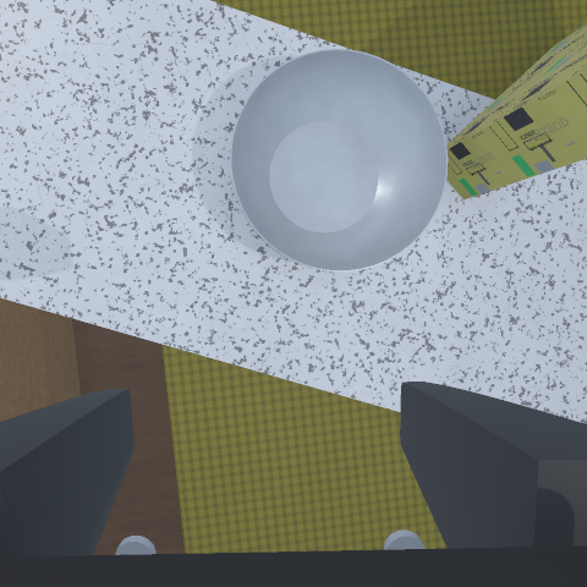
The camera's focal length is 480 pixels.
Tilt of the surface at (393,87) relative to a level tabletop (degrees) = 72
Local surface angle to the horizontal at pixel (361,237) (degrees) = 44
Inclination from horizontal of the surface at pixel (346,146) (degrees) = 0
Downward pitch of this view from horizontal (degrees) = 81
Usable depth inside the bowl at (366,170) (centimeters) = 5.7
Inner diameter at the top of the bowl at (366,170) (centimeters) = 16.6
